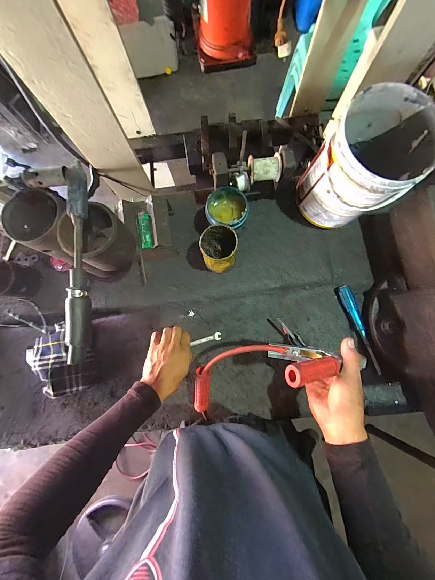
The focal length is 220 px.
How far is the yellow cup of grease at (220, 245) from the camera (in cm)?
48.7
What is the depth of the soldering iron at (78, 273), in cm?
30.9
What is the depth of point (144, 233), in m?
0.468
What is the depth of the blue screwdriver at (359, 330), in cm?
49.6
